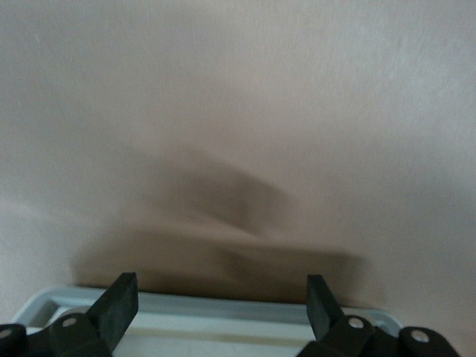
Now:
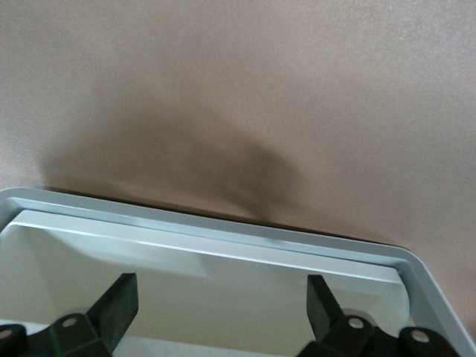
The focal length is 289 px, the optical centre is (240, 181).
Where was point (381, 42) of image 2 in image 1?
[327, 165]
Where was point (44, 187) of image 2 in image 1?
[75, 285]
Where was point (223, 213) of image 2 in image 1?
[225, 294]
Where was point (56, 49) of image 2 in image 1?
[90, 185]
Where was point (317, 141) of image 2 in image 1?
[293, 234]
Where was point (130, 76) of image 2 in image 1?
[145, 200]
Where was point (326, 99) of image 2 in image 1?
[295, 204]
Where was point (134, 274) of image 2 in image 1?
on the gripper
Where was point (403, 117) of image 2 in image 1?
[356, 211]
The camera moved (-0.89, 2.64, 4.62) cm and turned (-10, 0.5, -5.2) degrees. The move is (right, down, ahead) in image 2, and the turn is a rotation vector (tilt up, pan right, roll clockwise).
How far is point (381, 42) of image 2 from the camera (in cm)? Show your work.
Same point in image 1: (327, 165)
Lens distortion: small
With the camera's turn undone = (327, 165) rotated by (10, -0.5, 5.2) degrees = (330, 122)
Shift in y = 122 − 42 = 80 px
Pixels from centre = 122 − 181 = -59 px
Depth = (focal length × move down − pixels from centre × move ahead) / shift = (289 × 2.64 − (-59) × 4.62) / 80 = (762.96 − (-272.58)) / 80 = 1035.54 / 80 = 12.9 cm
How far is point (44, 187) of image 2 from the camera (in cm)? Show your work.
Same point in image 1: (75, 285)
Lens distortion: small
With the camera's turn undone = (75, 285) rotated by (10, -0.5, 5.2) degrees = (72, 217)
Shift in y = 217 − 187 = 30 px
Pixels from centre = 217 − 181 = 36 px
Depth = (focal length × move down − pixels from centre × move ahead) / shift = (289 × 2.64 − 36 × 4.62) / 30 = (762.96 − 166.32) / 30 = 596.64 / 30 = 19.9 cm
